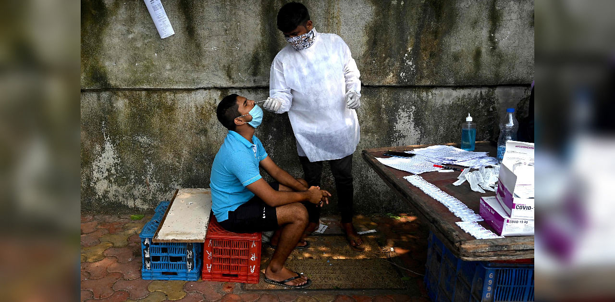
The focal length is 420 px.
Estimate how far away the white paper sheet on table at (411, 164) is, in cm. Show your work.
Edge pixels: (376, 158), (439, 169)
Real size ~ 40.0 cm
Apparent size = sqrt((439 - 376)**2 + (169 - 158)**2) = 64 px
Distance from the camera = focal length * real size / apparent size = 420 * 40.0 / 64 = 262.5 cm
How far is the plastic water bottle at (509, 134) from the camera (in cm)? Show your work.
Edge pixels: (508, 108), (500, 161)
Real size ~ 34.7 cm
Apparent size = sqrt((508 - 500)**2 + (161 - 108)**2) = 54 px
Distance from the camera = focal length * real size / apparent size = 420 * 34.7 / 54 = 269.9 cm
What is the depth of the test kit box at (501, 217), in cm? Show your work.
Edge pixels: (479, 202), (534, 235)
Real size ~ 24.1 cm
Apparent size = sqrt((534 - 479)**2 + (235 - 202)**2) = 64 px
Distance from the camera = focal length * real size / apparent size = 420 * 24.1 / 64 = 158.2 cm
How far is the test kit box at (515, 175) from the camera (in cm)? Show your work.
Edge pixels: (514, 140), (514, 218)
Real size ~ 29.1 cm
Apparent size = 218 - 140 = 78 px
Distance from the camera = focal length * real size / apparent size = 420 * 29.1 / 78 = 156.7 cm
